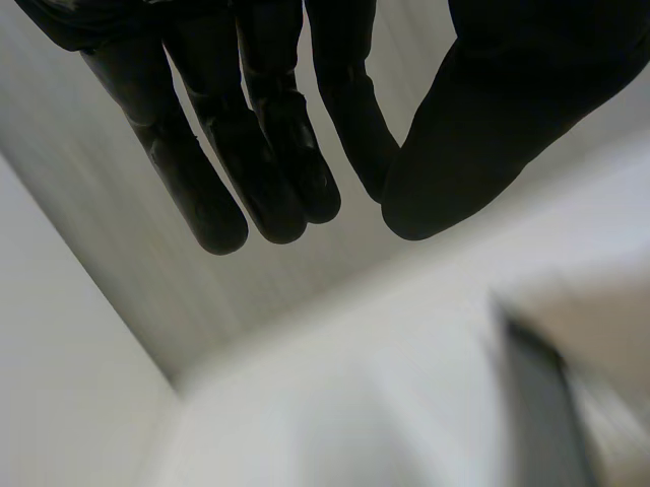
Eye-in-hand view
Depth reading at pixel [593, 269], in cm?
39.8 centimetres

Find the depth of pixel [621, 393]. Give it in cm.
29.1 centimetres

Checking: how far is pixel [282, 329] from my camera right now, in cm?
58.4 centimetres

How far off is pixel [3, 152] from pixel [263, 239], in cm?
36.9 centimetres

